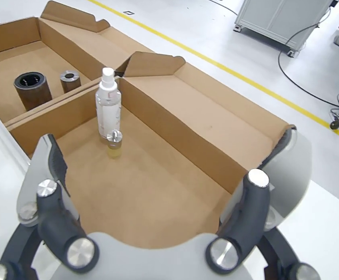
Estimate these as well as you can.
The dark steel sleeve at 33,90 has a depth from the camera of 308 mm.
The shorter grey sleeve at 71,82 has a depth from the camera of 362 mm.
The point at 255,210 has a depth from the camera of 76 mm.
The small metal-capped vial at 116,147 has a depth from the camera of 328 mm.
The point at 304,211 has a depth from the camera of 356 mm.
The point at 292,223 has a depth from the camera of 338 mm.
